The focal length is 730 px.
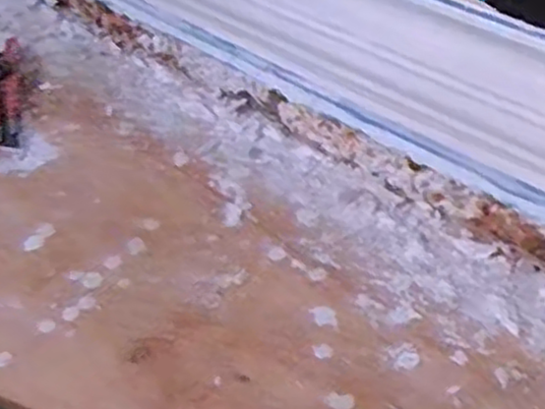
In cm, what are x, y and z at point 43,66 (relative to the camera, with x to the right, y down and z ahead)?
(-22.0, -13.3, 72.9)

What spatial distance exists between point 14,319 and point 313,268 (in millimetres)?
205

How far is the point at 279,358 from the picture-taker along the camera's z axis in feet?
1.537

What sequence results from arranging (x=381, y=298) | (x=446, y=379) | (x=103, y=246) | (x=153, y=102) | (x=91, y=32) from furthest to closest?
(x=91, y=32) → (x=153, y=102) → (x=103, y=246) → (x=381, y=298) → (x=446, y=379)

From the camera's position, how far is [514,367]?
1.478 feet

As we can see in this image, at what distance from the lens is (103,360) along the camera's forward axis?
47.1cm

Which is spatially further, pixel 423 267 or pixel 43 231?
pixel 43 231

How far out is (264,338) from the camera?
477 millimetres

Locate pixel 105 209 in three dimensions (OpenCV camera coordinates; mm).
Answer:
(-128, 5, 576)

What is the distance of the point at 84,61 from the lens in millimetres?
727

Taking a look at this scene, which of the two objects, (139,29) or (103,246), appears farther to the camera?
(139,29)

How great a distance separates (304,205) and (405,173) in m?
0.081

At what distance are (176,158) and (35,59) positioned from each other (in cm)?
21.9

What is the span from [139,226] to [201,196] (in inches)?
2.13

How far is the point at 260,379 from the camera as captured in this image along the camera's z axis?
0.460m

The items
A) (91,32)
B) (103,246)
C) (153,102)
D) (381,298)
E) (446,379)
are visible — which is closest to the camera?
(446,379)

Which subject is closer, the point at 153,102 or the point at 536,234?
the point at 536,234

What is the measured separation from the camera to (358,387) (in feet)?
1.482

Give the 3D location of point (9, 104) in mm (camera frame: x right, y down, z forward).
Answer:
(-233, -88, 672)

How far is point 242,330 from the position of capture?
1.583 ft

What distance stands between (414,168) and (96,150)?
0.268 m

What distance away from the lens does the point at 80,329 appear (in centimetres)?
49.3

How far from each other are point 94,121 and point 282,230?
21.8cm
